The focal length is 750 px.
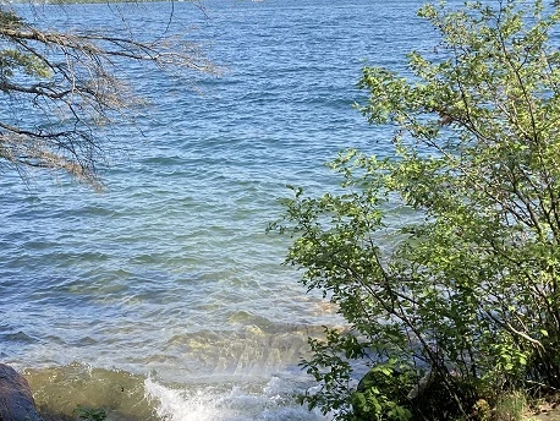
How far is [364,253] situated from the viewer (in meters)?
5.79

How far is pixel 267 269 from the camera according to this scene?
41.1 ft

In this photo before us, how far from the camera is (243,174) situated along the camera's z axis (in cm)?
1755

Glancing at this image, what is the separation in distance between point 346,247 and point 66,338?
6.32 m

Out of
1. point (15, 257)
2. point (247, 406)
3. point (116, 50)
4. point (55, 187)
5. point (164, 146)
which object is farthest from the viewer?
point (164, 146)

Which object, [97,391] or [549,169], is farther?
[97,391]

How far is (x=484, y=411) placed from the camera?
6006mm

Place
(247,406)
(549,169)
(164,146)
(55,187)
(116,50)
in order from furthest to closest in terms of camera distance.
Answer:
(164,146) > (55,187) > (247,406) > (116,50) > (549,169)

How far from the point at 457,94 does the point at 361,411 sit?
2.50m

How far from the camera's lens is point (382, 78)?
587 centimetres

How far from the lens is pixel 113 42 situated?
7118 mm

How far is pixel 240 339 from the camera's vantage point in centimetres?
1053

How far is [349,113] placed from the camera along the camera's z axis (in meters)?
23.7

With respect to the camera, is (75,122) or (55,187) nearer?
(75,122)

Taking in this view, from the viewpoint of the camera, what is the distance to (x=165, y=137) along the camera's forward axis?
21840 millimetres

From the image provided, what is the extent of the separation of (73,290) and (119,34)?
19.6 ft

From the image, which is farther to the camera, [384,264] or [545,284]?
[384,264]

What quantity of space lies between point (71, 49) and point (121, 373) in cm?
459

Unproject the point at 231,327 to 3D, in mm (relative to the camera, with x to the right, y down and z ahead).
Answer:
(-712, 1621, 10815)

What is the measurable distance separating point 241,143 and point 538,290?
15241 millimetres

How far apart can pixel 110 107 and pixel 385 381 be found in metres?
3.50

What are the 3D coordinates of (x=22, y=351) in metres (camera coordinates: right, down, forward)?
(-3.59, 1.95, 10.37)

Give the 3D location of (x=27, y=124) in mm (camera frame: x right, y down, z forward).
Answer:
(-3523, -1191, 10044)
